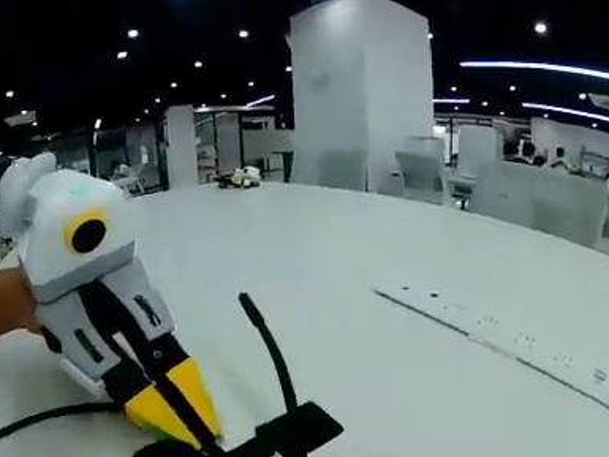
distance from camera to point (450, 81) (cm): 535.7
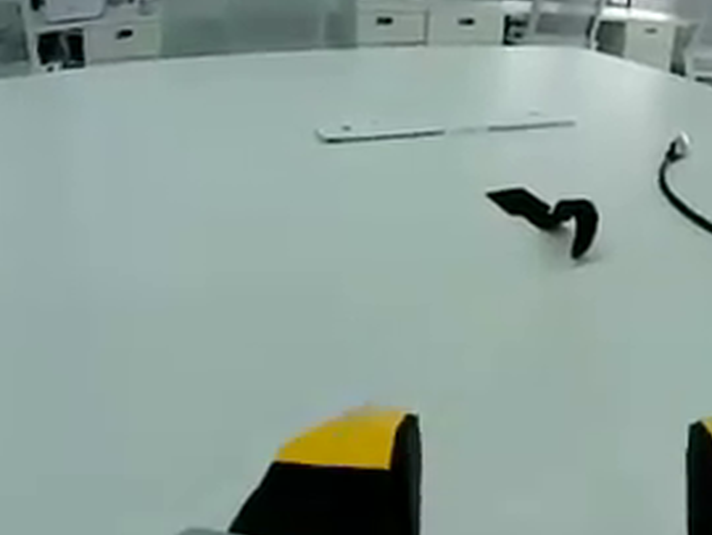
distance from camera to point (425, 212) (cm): 39.1
